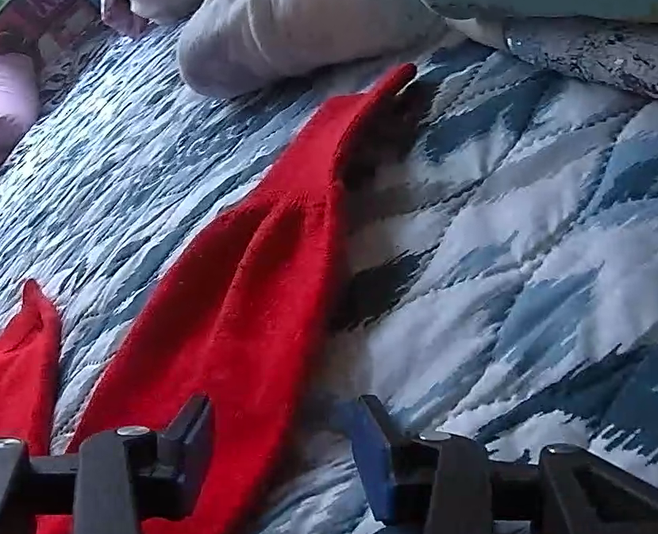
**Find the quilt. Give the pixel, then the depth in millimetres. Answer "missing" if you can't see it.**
<608, 242>, 144 mm

